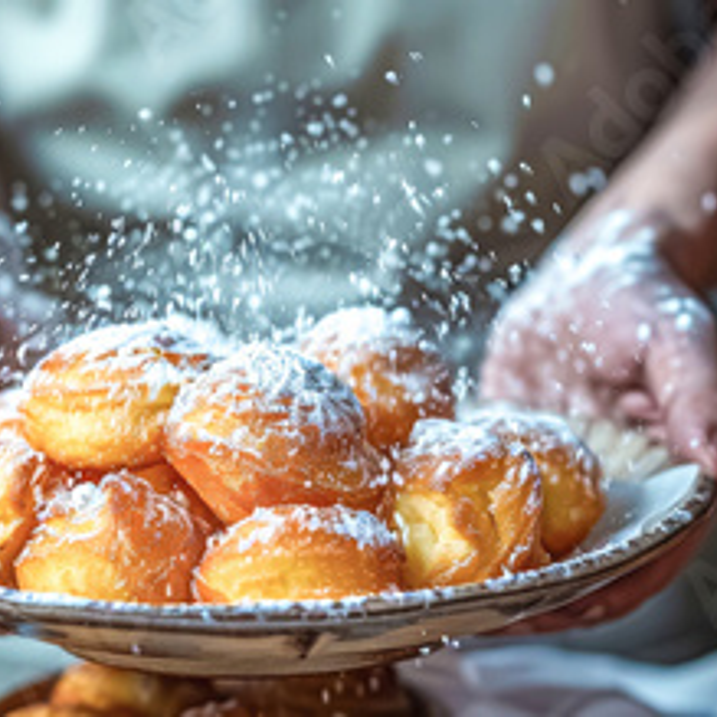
(1) Say which is more distant from the camera: the golden brown pastry at x=273, y=437 or pixel x=685, y=617.
Solution: pixel x=685, y=617
(2) The golden brown pastry at x=273, y=437 and the white ceramic plate at x=273, y=630: distance?
Solution: 0.096 m
(3) Tell me how far into the scene the white ceramic plate at x=273, y=630 sits, measured from the camera.
Solution: 0.678 m
(4) Pixel x=335, y=535 is how far from pixel x=90, y=522?
Solution: 0.082 m
(5) Please determine how far apart pixel x=430, y=469 and pixel x=685, y=617 are.
Solution: 0.390 m
(6) Work out how far pixel x=335, y=535 is from the camera's viewpoint.
Solution: 0.727 m
(7) How far off is pixel x=90, y=522 from whoever took this picture?
Solution: 0.747 m
(8) What's the depth of pixel x=430, y=469 in this frame?
Solution: 0.777 m
